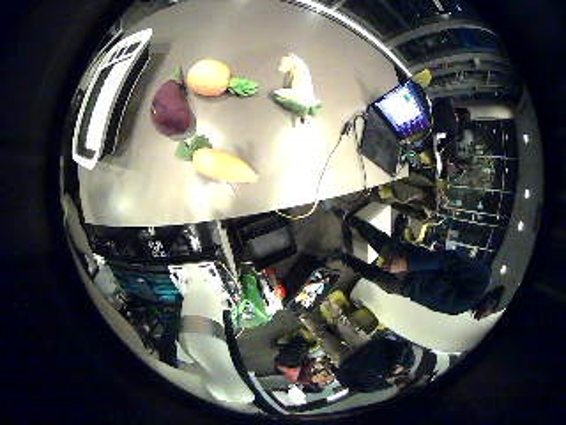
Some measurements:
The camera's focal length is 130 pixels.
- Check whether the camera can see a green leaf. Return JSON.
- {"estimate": true}
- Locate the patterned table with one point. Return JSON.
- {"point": null}
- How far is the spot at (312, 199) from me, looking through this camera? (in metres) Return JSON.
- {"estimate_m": 0.433}
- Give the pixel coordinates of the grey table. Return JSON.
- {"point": [301, 151]}
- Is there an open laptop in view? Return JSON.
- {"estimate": true}
